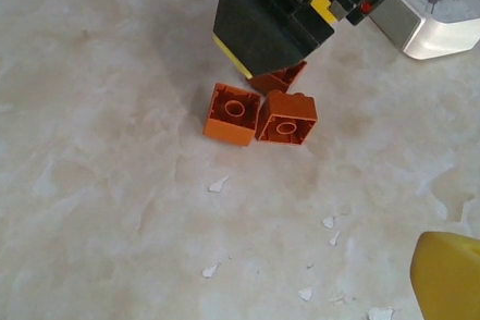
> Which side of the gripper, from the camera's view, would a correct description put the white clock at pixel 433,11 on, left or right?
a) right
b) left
a) right
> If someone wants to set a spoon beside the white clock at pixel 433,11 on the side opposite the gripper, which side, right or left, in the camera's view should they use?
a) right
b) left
a) right
